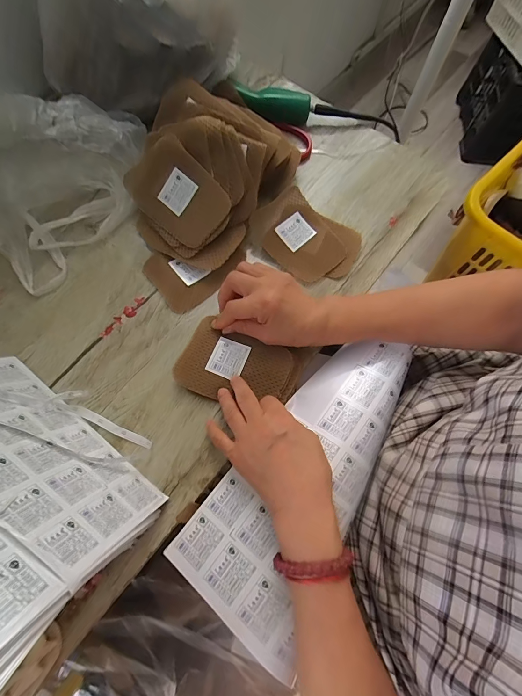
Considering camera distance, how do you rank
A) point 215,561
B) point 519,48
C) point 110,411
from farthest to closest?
point 519,48
point 110,411
point 215,561

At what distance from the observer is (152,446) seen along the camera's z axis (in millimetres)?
381

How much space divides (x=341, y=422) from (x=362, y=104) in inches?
61.40

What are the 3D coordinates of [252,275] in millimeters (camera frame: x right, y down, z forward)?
(-9, -83, 385)

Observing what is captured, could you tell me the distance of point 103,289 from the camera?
45.0cm

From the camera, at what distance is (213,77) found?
0.506 meters

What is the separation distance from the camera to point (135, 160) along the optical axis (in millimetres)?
461

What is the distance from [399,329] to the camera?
37.3cm

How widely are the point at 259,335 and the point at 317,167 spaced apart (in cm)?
31.2

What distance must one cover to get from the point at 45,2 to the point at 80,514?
597 millimetres

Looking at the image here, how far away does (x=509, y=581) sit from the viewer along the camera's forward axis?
6.90 inches

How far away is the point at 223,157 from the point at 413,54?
163.6 centimetres

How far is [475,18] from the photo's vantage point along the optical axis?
1.511 metres

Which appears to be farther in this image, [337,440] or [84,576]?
[337,440]

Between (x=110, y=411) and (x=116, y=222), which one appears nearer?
(x=110, y=411)

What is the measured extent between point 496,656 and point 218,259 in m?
0.417

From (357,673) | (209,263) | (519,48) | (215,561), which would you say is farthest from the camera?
(519,48)

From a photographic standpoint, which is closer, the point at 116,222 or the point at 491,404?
the point at 491,404

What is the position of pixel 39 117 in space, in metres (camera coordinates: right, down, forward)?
(-0.254, -0.265, 0.390)

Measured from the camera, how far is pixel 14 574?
0.709ft

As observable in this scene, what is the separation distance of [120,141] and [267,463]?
1.437 ft

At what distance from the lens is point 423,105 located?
53.01 inches

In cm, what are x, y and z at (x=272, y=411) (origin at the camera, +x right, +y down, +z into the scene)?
(1.2, 6.2, 32.9)
